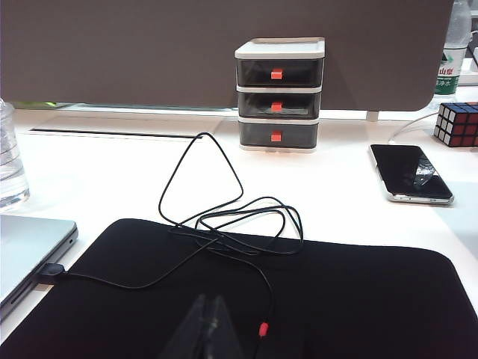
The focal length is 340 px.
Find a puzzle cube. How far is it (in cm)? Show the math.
Pixel: (457, 123)
Opposite edges: (455, 102), (455, 146)
Span in pixels = 146 - 102 = 44 px
Actual span: about 7.2 cm
Depth = focal length * actual span / span in pixels = 340 * 7.2 / 44 = 55.6 cm
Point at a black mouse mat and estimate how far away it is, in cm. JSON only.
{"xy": [358, 300], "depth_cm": 28.1}
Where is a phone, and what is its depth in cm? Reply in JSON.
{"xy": [410, 174], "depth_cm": 45.6}
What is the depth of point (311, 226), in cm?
37.8
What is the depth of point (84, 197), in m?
0.454
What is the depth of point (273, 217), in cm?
39.7
